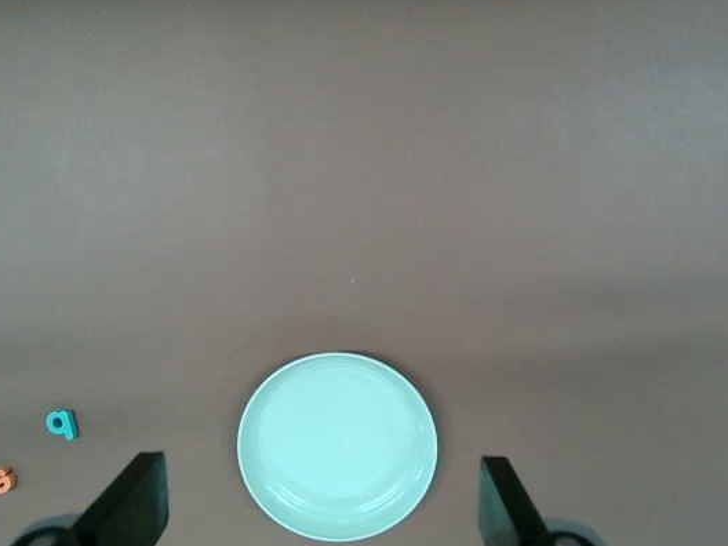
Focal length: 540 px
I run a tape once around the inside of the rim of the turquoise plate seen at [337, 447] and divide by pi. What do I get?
19 centimeters
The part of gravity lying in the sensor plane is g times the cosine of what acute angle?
83°
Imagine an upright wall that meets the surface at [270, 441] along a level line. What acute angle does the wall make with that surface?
81°
